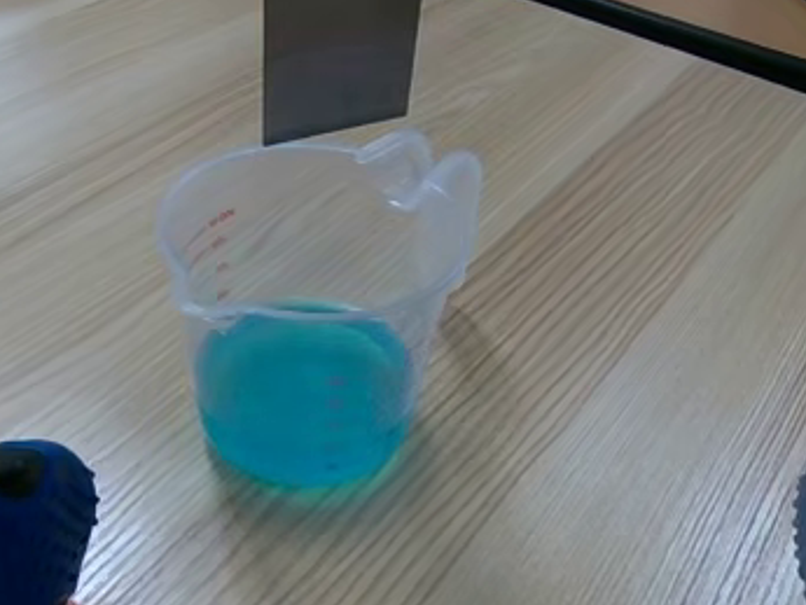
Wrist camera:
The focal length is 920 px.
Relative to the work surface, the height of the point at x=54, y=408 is 0 cm.
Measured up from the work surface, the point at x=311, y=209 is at 6 cm.
